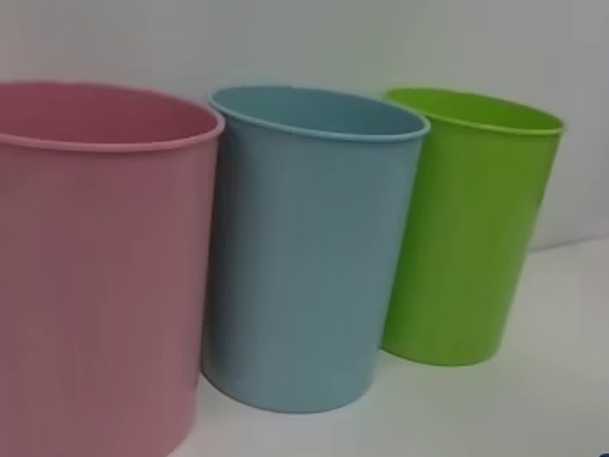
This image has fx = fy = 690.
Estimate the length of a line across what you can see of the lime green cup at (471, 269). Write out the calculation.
Physical size ≈ 26.0 cm
Opposite edges: (470, 365), (474, 95)
Size in the image = √((474 - 470)² + (365 - 95)²) = 270 px
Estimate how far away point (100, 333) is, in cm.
39.9
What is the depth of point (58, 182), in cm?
35.5
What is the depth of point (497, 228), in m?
0.58
